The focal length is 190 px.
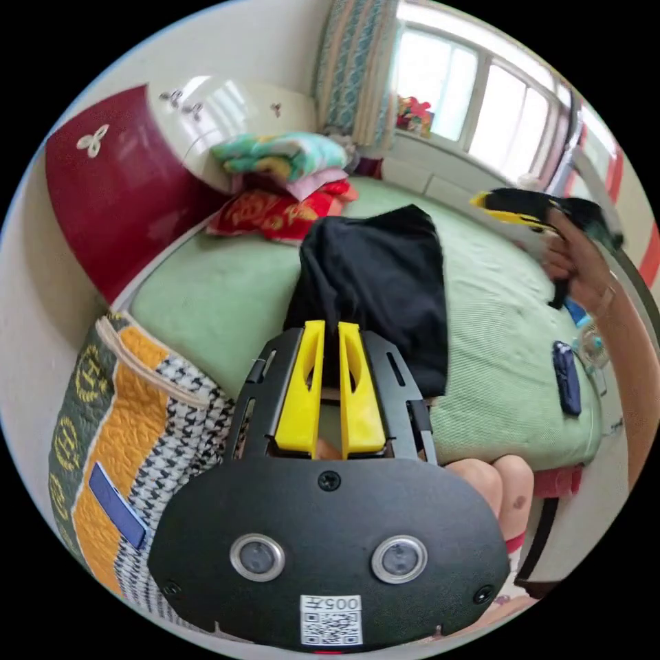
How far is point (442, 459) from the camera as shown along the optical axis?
377 millimetres

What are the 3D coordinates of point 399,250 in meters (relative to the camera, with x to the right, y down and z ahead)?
(0.160, -0.204, 0.435)

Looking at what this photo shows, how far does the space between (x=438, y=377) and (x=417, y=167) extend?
192.7cm

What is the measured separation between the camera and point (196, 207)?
0.539m

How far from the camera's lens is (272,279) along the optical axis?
55.2cm

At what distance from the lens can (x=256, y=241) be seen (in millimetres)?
648

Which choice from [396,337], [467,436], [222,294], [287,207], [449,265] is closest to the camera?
[396,337]

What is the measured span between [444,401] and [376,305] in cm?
32.1

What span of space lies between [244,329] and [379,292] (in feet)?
1.069

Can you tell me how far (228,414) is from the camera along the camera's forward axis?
402mm

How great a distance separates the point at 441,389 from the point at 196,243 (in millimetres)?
912

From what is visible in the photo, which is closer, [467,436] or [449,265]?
[467,436]

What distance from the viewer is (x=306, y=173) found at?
56.3 centimetres

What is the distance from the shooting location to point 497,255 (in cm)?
102.8

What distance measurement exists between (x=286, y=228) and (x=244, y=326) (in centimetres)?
43.0

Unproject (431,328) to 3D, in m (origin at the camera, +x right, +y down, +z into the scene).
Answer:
(0.215, -0.011, 0.395)

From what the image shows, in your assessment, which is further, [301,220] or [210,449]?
[301,220]

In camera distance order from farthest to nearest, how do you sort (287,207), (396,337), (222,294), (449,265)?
(449,265) → (287,207) → (222,294) → (396,337)

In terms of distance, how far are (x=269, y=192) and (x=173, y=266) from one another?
475 millimetres

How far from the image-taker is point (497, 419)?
1.322ft

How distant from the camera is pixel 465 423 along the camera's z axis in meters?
0.401

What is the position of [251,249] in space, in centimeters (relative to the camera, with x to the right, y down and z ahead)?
(-29.5, -29.8, 61.6)

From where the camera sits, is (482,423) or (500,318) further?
(500,318)
